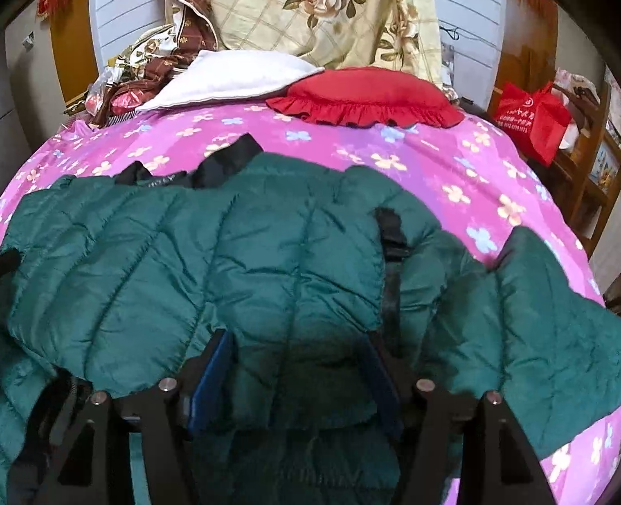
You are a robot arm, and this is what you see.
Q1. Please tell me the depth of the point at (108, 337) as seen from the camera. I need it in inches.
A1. 3.5 in.

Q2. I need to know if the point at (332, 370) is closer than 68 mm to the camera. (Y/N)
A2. N.

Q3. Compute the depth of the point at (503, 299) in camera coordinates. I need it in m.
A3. 0.097 m.

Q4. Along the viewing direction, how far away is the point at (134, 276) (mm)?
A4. 113 mm.

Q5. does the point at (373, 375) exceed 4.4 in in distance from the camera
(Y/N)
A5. N.

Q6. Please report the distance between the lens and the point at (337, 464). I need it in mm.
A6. 76 mm.

